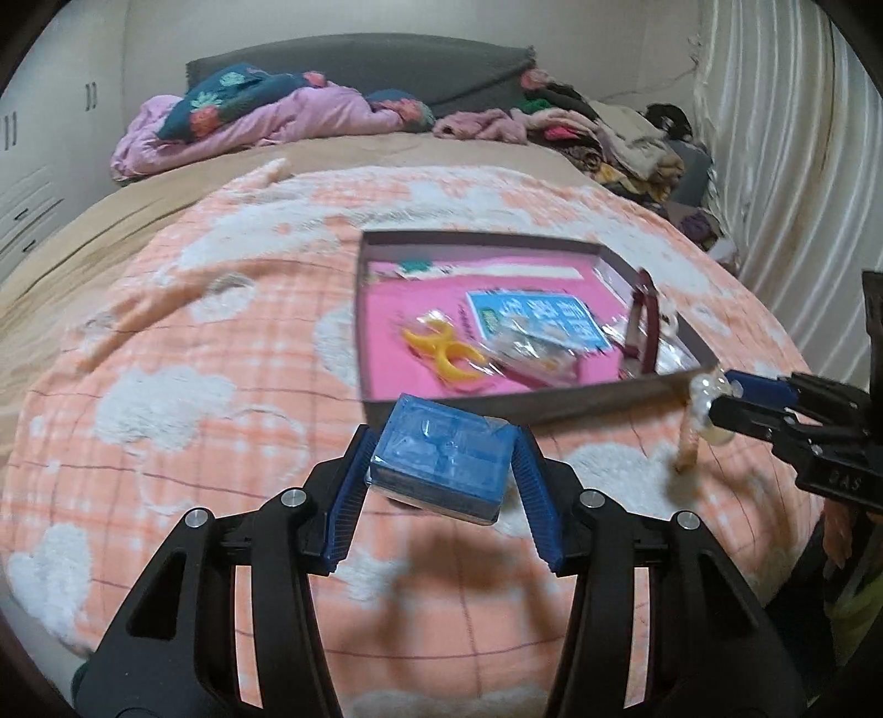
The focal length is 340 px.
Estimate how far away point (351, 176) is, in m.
0.64
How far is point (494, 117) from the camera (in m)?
1.33
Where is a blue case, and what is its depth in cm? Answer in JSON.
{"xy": [442, 459], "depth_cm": 9.7}
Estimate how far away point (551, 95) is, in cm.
139.4
